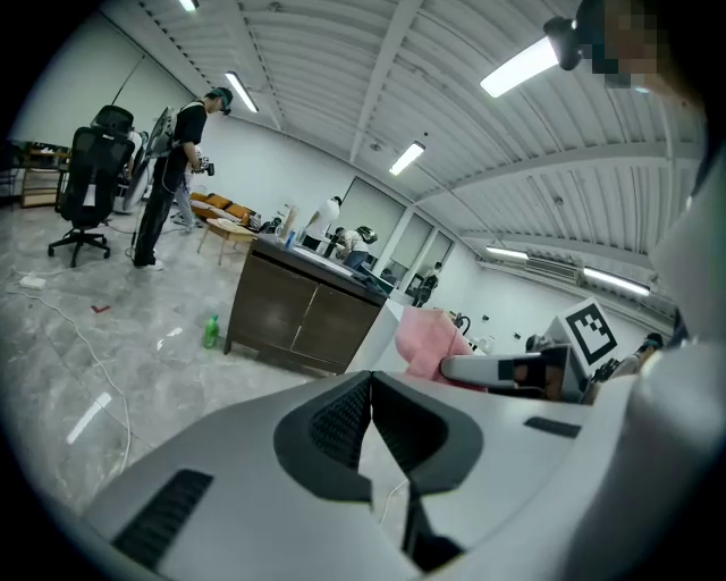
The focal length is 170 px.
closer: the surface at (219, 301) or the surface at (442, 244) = The surface at (219, 301)
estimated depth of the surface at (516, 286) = 3.86 m
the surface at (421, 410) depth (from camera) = 0.06 m
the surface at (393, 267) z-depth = 4.84 m
